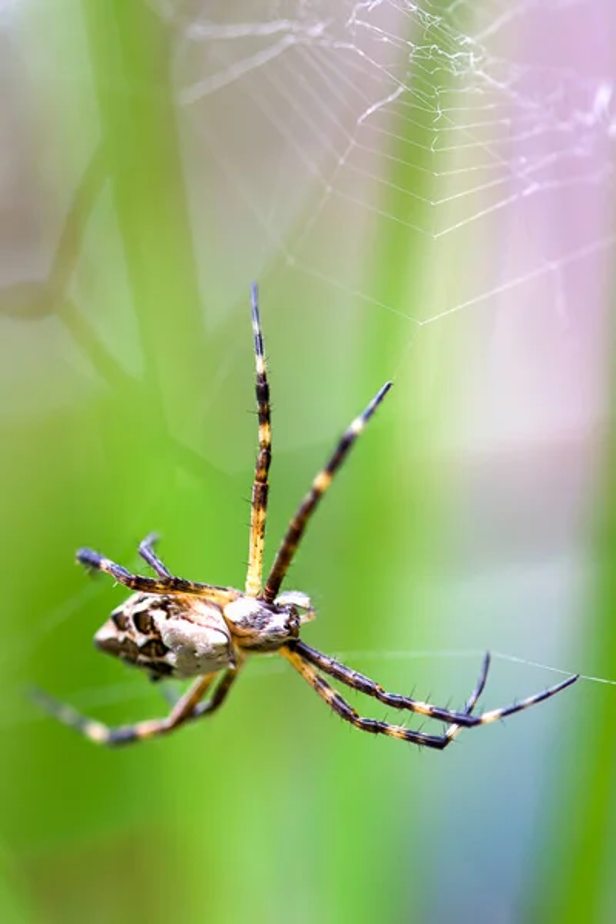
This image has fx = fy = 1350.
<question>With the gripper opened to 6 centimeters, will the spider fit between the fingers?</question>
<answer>yes</answer>
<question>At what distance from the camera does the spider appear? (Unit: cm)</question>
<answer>8.8 centimeters</answer>
